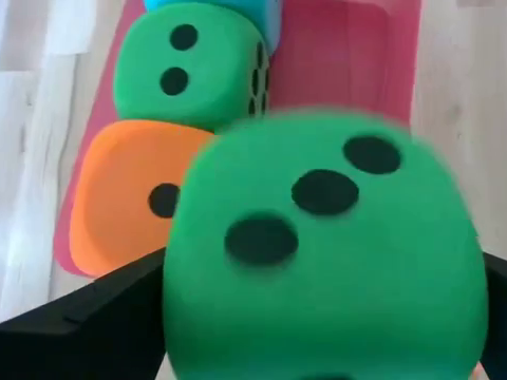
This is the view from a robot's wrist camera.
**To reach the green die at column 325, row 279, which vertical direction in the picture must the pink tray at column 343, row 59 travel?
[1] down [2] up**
1

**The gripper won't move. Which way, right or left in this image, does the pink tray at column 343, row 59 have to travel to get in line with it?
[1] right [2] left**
2

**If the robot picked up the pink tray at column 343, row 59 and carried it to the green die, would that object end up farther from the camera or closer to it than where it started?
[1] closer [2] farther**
1

